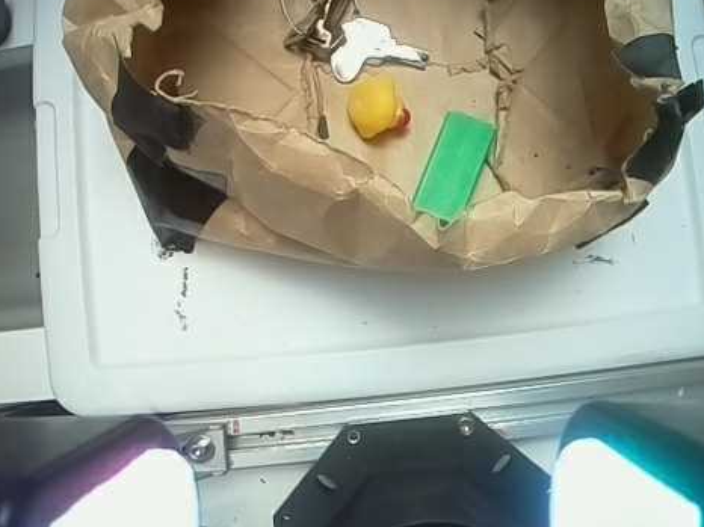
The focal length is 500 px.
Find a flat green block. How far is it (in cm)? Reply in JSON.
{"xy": [450, 165], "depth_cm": 27.6}
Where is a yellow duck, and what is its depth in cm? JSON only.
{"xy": [376, 107], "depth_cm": 27.1}
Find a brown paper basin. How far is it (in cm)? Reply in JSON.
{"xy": [302, 191], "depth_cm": 19.0}
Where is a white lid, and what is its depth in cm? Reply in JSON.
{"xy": [395, 325], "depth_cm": 28.3}
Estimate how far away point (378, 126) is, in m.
0.274
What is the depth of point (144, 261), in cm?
28.9
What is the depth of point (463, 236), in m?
0.191
